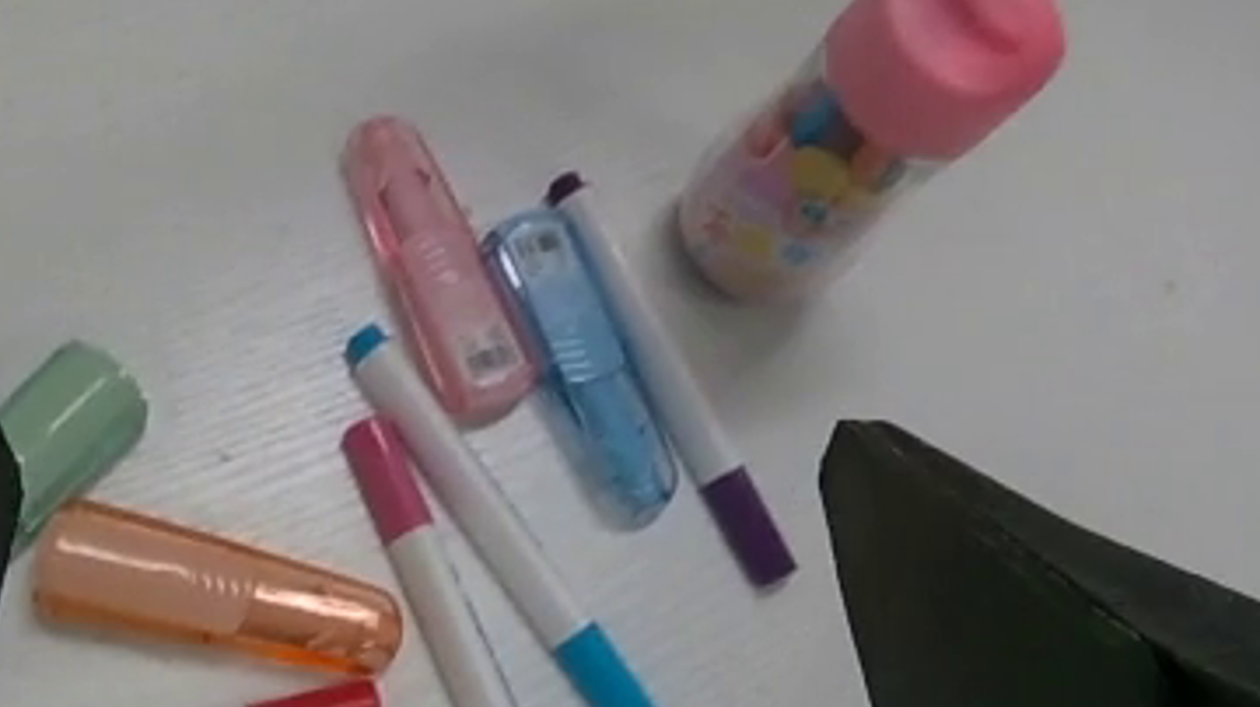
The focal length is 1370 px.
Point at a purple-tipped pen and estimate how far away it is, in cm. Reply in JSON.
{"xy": [687, 407], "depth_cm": 35.9}
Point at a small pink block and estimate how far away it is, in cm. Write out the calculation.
Pixel: (442, 260)
Edges: (365, 124), (500, 417)
Span in pixels = √((500 − 365)² + (417 − 124)²) = 323 px
Physical span ≈ 8.7 cm
Distance = focal length × physical span ÷ span in pixels = 1370 × 8.7 ÷ 323 = 36.9 cm
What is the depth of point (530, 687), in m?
0.328
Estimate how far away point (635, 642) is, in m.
0.340
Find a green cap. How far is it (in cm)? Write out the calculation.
Pixel: (68, 432)
Edges: (7, 399), (93, 485)
Span in pixels = √((93 − 7)² + (485 − 399)²) = 122 px
Physical span ≈ 2.9 cm
Distance = focal length × physical span ÷ span in pixels = 1370 × 2.9 ÷ 122 = 32.6 cm
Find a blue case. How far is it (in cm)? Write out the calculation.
Pixel: (593, 355)
Edges: (516, 213), (646, 527)
Span in pixels = √((646 − 516)² + (527 − 213)²) = 340 px
Physical span ≈ 8.8 cm
Distance = focal length × physical span ÷ span in pixels = 1370 × 8.8 ÷ 340 = 35.5 cm
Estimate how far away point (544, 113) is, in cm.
39.4
